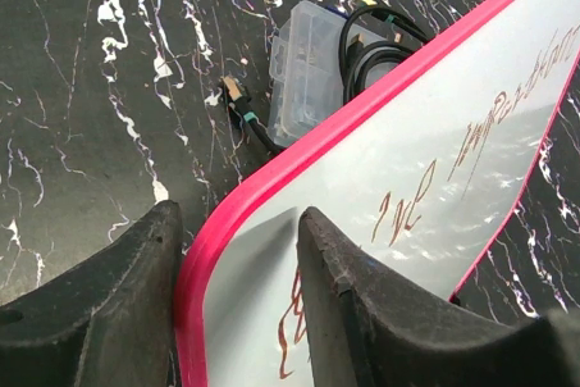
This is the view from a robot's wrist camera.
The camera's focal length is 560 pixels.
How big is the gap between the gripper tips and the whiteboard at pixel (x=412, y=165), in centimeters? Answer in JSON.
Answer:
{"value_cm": 9.2}
